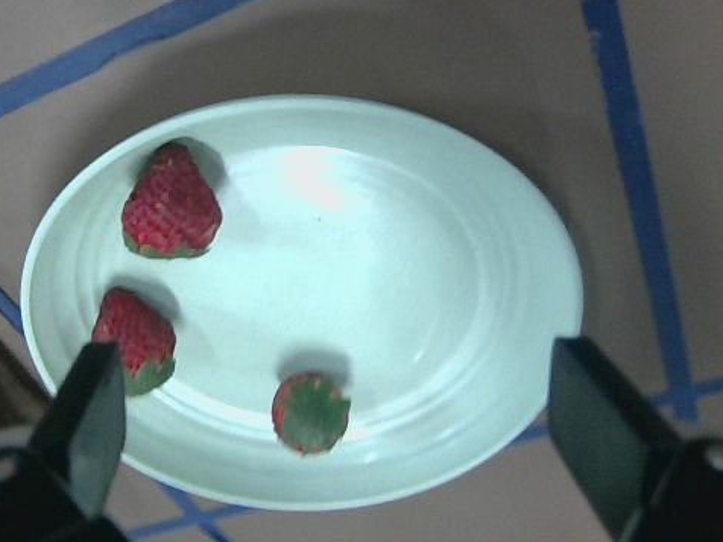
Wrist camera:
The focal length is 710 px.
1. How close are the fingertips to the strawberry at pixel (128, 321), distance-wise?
Looks like 11.8 cm.
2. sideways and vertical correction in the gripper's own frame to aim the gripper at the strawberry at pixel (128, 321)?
It's 6.9 cm left and 3.0 cm down.
